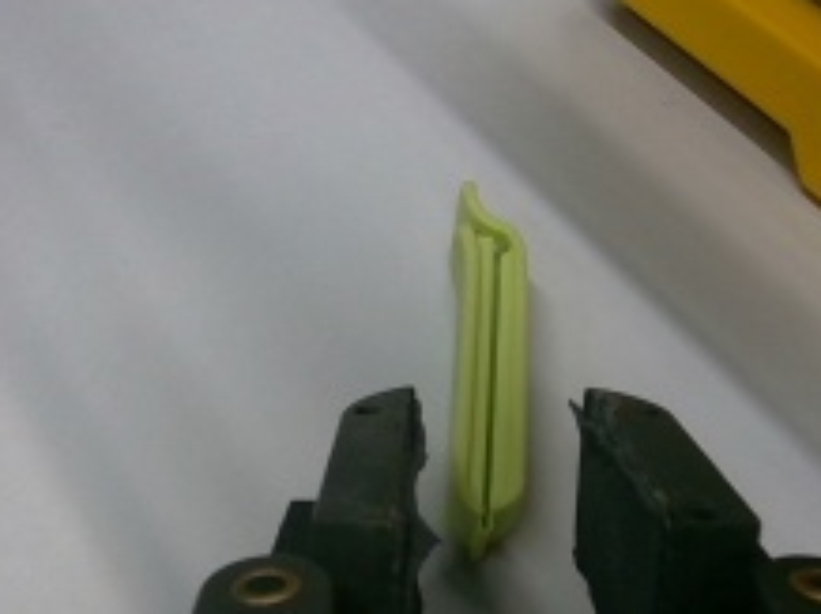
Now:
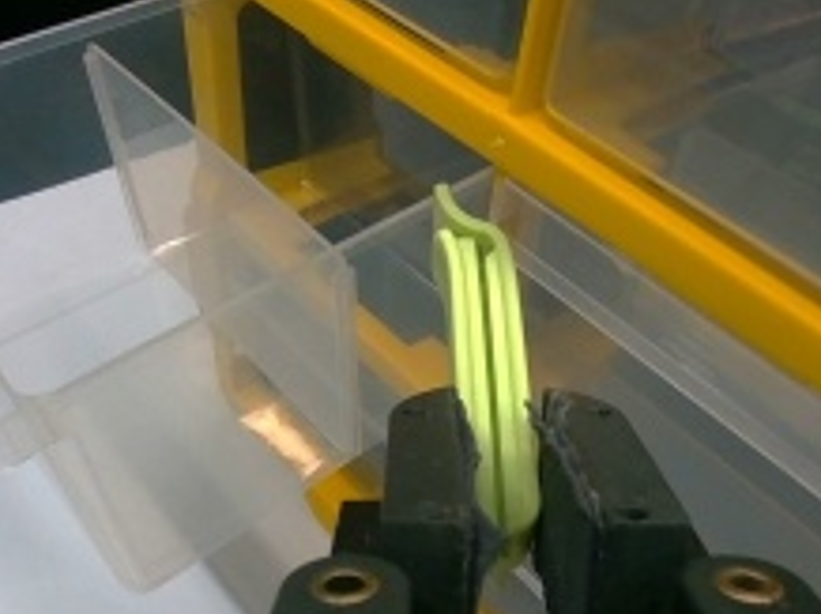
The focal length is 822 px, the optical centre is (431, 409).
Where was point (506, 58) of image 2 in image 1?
out of view
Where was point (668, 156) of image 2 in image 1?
out of view
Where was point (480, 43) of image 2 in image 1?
out of view
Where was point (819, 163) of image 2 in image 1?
out of view
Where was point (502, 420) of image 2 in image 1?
moved
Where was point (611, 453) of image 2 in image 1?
on the gripper
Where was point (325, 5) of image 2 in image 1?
out of view
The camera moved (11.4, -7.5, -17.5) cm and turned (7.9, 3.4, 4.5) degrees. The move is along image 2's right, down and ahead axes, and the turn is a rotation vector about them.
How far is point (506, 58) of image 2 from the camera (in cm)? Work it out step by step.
Match in image 1: out of view, so can't triangulate
Depth by eye ≈ 17.3 cm
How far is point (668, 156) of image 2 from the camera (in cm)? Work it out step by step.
Match in image 1: out of view, so can't triangulate
Depth by eye ≈ 15.3 cm
